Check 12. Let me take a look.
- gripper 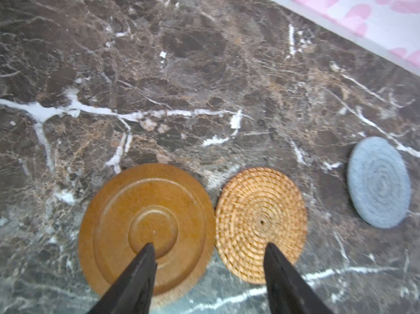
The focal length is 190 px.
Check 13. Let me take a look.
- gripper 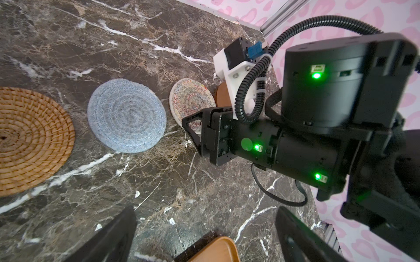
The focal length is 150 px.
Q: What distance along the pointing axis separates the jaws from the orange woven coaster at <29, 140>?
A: 8 cm.
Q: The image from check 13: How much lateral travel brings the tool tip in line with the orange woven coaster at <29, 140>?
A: Left by 19 cm.
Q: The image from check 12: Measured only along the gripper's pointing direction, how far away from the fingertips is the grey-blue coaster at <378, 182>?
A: 13 cm.
